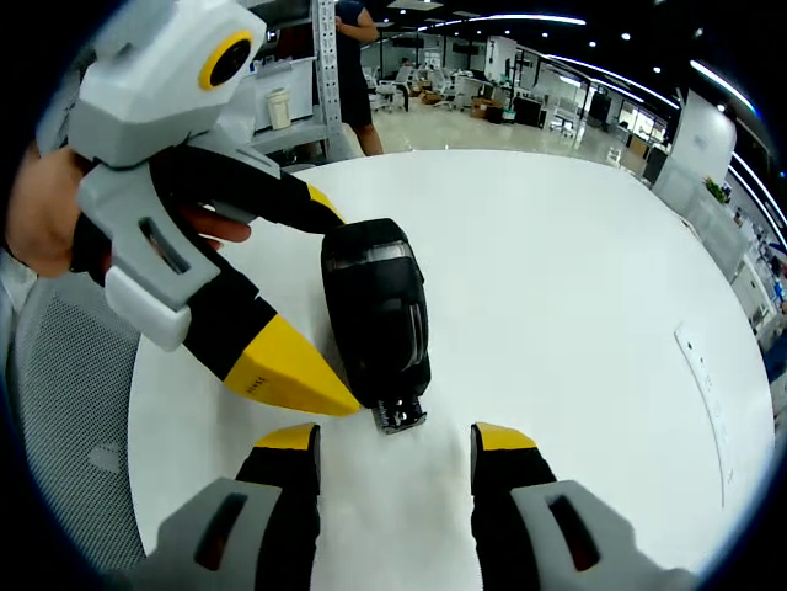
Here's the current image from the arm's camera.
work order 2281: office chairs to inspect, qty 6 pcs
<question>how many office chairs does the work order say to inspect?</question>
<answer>6 pcs</answer>
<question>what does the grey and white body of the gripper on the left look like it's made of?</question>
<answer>plastic</answer>
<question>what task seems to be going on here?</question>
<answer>a hand-held gripper is holding a tape measure over a white table, with a second gripper facing it.</answer>
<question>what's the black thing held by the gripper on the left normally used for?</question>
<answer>measuring lengths</answer>
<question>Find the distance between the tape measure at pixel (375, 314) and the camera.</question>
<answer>Around 11.0 cm</answer>
